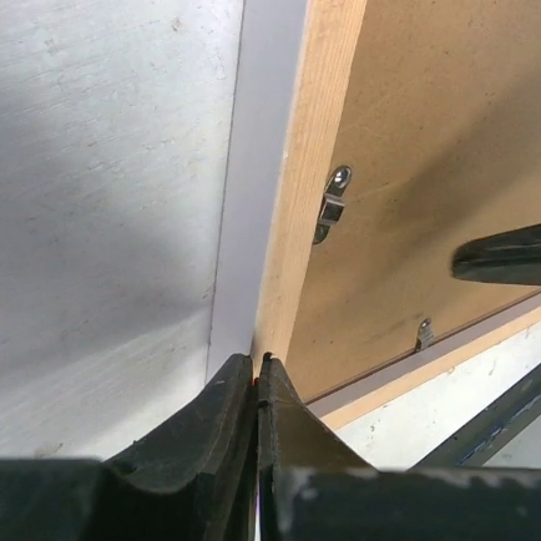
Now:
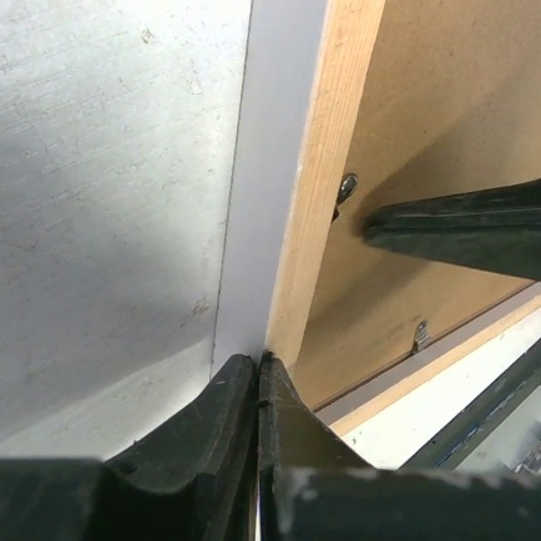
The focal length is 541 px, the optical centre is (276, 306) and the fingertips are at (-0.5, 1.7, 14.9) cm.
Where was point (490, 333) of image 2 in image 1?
[502, 334]
